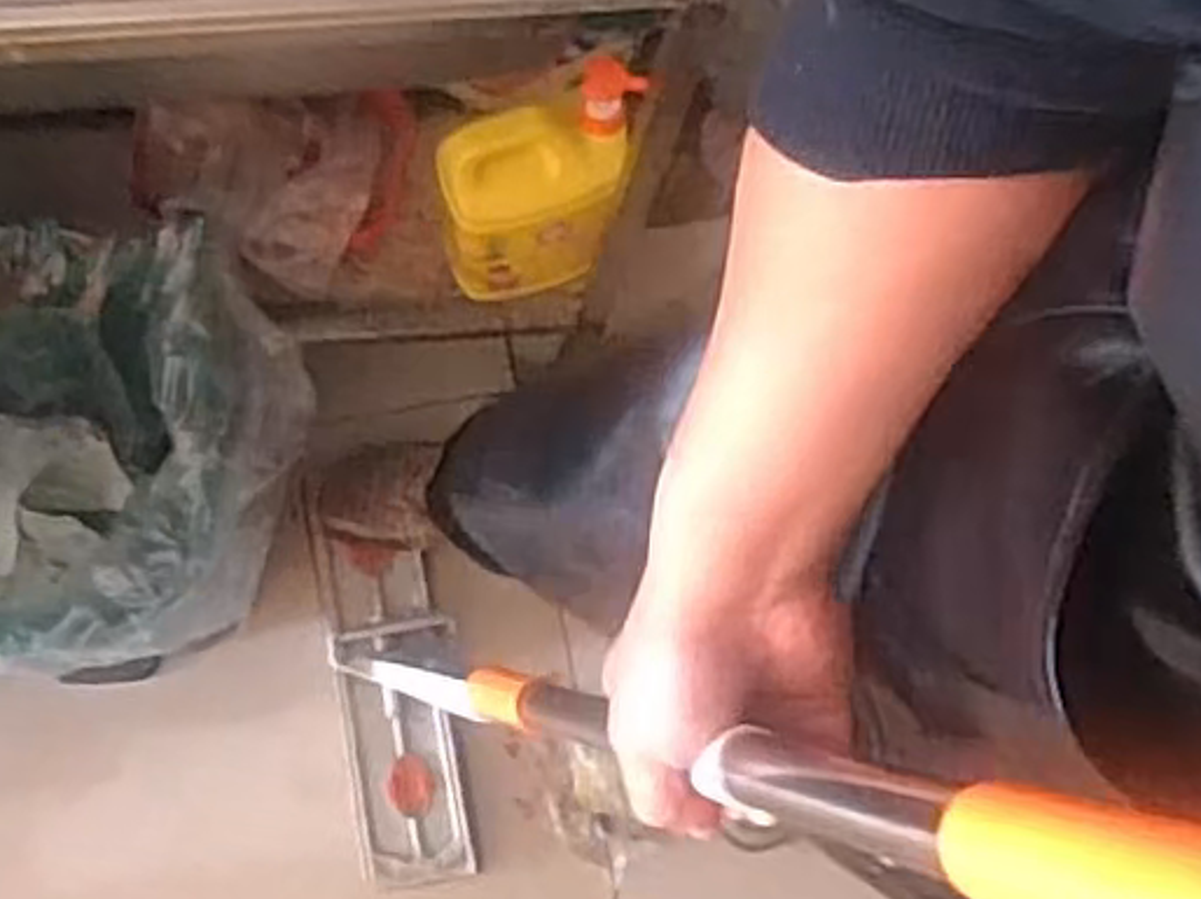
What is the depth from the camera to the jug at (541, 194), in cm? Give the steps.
Edges: (581, 62), (579, 291)
Physical size across the line of sight ≈ 17.8 cm
Size in the image = sqrt((581 - 579)^2 + (291 - 62)^2) = 229 px
Focal length ≈ 1380 px
Depth = focal length * physical size / size in the image = 1380 * 17.8 / 229 = 107.3 cm
